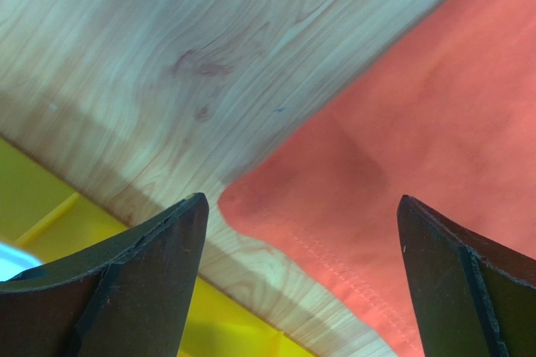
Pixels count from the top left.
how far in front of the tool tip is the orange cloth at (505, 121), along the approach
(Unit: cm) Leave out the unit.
2.8
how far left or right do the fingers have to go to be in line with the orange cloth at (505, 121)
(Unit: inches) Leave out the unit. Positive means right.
3.1
